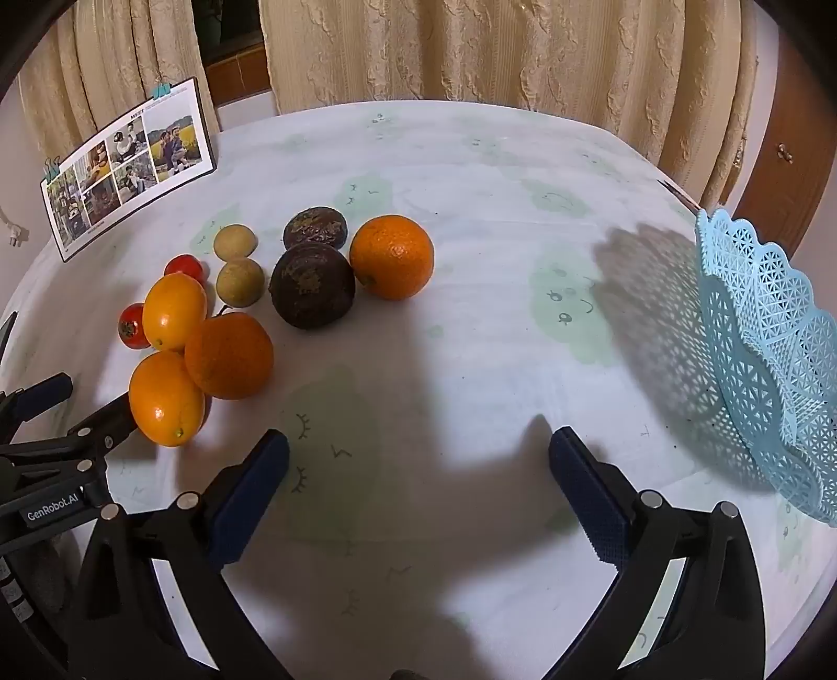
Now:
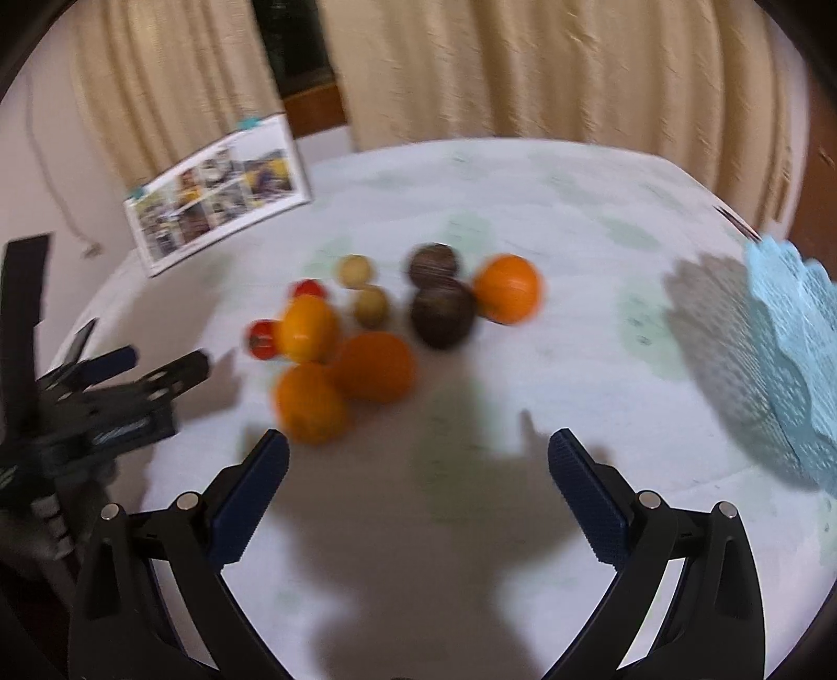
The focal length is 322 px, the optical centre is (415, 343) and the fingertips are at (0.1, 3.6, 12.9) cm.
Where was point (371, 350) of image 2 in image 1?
[221, 334]
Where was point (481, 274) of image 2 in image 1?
[356, 239]
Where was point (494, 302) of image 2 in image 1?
[369, 271]
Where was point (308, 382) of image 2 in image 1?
[160, 374]
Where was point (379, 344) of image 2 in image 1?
[230, 326]
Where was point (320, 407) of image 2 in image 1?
[173, 403]
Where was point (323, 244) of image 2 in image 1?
[214, 214]
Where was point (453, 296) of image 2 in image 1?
[322, 266]
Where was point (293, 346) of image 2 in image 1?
[155, 332]
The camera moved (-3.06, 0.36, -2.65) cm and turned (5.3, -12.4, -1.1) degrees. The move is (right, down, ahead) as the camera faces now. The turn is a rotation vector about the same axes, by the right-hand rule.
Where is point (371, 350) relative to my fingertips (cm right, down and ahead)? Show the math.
Same point in image 1: (221, 334)
Lens distortion: too large to triangulate
Estimated depth ≈ 14.4 cm
Right of the camera = (x - centre x) * depth / focal length = (371 - 415) * 14.4 / 322 = -2.0 cm
Down from the camera = (y - centre y) * depth / focal length = (350 - 343) * 14.4 / 322 = 0.3 cm
From the fingertips = (right, down, depth) - fingertips = (-2.0, 0.3, 14.4) - (0.1, 3.6, 12.9) = (-2.1, -3.3, 1.5) cm
Between the fingers? no
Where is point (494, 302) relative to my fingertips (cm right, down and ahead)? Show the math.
Same point in image 1: (369, 271)
Lens distortion: small
Corrected for the turn = (369, 271) rotated by (-5.3, 12.4, 1.1) degrees = (440, 302)
Shift in x = 440 - 494 = -54 px
Pixels from centre = 440 - 415 = 25 px
Depth = (focal length * move right - pixels from centre * move ahead) / shift = (322 * (-3.06) - 25 * (-2.65)) / (-54) = (-985.32 - (-66.25)) / (-54) = -919.07 / (-54) = 17.0 cm
Right of the camera = (x - centre x) * depth / focal length = (494 - 415) * 17.0 / 322 = 4.2 cm
Down from the camera = (y - centre y) * depth / focal length = (302 - 343) * 17.0 / 322 = -2.2 cm
From the fingertips = (right, down, depth) - fingertips = (4.2, -2.2, 17.0) - (0.1, 3.6, 12.9) = (4.1, -5.8, 4.1) cm
Between the fingers? no
